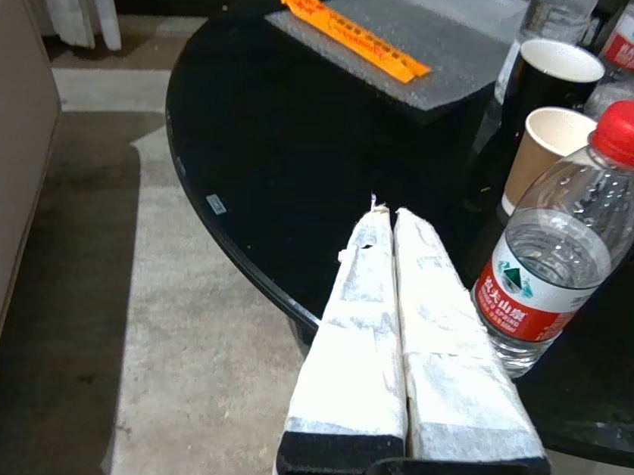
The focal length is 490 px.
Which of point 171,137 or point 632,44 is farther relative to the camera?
point 632,44

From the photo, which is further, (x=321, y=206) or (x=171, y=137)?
(x=171, y=137)

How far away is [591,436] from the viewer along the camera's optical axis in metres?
0.331

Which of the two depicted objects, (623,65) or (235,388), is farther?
(235,388)

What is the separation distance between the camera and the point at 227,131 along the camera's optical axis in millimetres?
531

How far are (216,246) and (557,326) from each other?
0.775 meters

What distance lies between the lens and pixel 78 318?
0.850 metres

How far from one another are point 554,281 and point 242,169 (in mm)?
321

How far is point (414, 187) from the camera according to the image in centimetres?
50.5

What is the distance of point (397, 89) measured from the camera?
2.052 feet

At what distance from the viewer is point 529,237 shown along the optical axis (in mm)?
269

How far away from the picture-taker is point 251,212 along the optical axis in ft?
1.481

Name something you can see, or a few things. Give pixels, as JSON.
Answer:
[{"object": "water bottle", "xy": [563, 236]}]

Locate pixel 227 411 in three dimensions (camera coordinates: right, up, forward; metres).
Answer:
(-0.139, -0.271, 0.759)

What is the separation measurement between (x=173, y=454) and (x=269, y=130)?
0.489 m

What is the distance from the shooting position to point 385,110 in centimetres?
60.0

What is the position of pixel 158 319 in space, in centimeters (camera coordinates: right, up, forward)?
(-27.4, -14.4, 86.1)

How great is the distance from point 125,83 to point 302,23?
0.822 m
